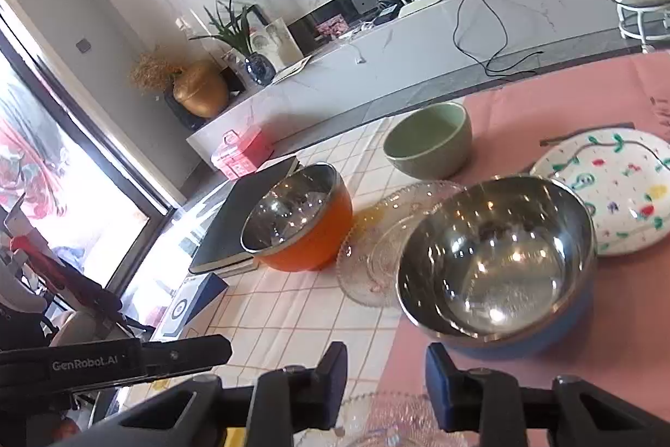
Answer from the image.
the green bowl near (x=427, y=157) span across = 92 millimeters
the green bowl near (x=427, y=157) or the black notebook near (x=221, y=250) nearer camera = The green bowl
the painted plate near (x=630, y=178) to the black notebook near (x=221, y=250) dist = 499 millimeters
the painted plate near (x=630, y=178) depth value = 289 millimeters
